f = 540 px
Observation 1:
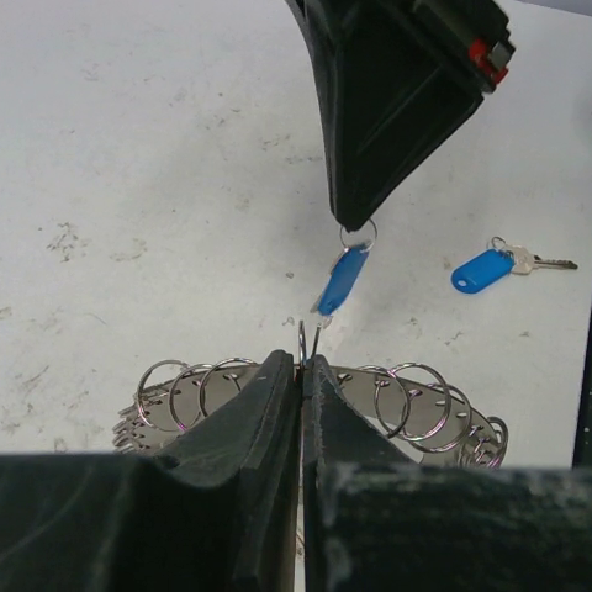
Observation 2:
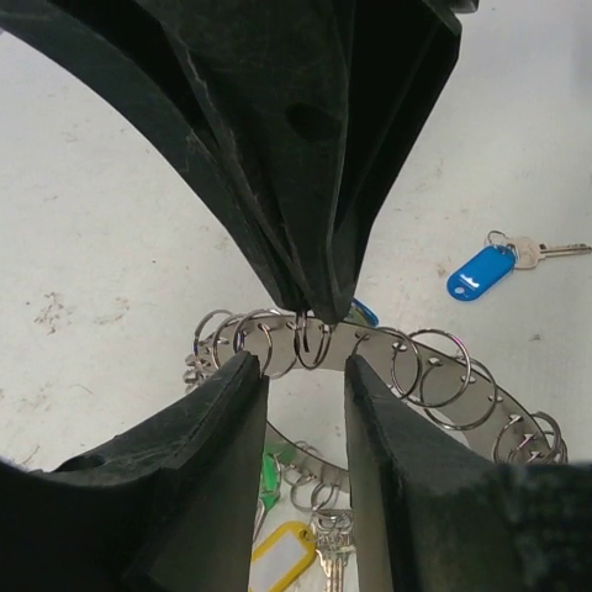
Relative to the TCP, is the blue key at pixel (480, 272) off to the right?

Yes

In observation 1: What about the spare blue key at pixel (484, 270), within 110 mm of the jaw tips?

No

